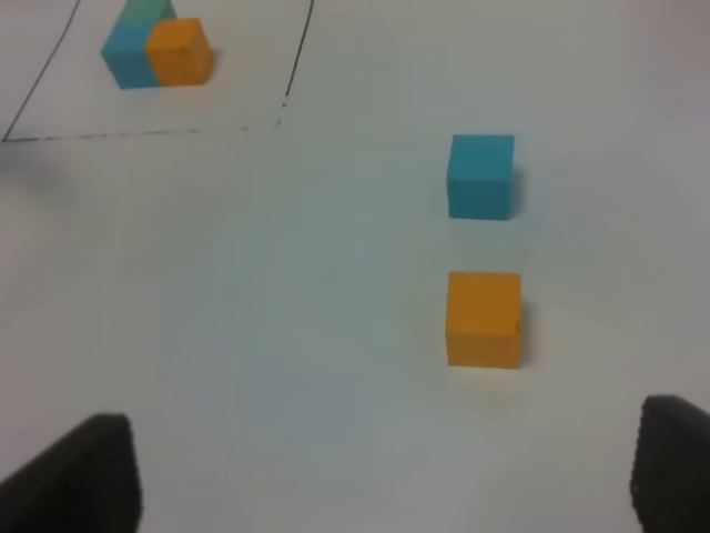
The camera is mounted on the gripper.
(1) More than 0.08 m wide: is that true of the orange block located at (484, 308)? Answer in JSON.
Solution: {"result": false}
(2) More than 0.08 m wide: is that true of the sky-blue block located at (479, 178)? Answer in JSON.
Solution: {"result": false}
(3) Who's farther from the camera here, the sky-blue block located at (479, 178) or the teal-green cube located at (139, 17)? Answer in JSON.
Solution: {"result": "teal-green cube"}
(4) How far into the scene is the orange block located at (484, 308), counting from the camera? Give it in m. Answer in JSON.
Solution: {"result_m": 0.356}
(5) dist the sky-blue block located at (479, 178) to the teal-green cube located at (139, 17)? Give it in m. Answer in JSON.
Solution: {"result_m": 0.323}
